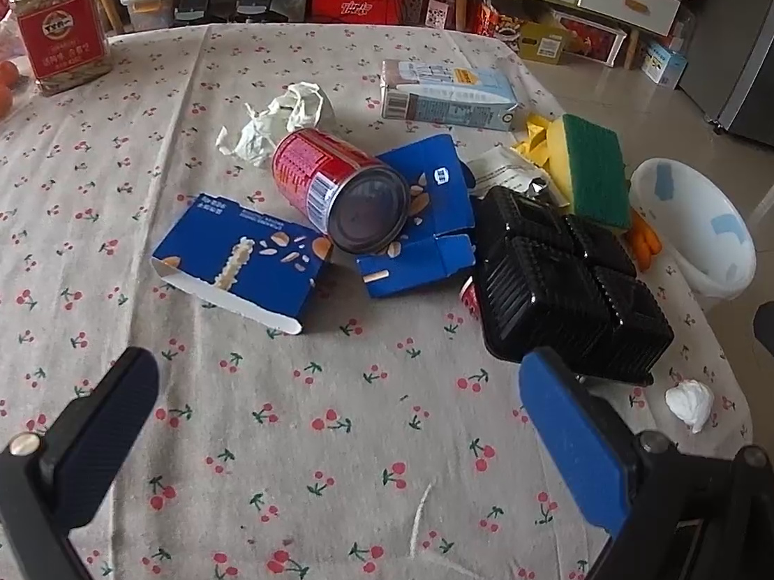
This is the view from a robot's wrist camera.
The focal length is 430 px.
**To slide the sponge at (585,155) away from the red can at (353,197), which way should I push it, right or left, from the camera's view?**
right

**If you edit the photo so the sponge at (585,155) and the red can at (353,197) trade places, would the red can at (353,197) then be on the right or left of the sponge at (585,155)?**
right

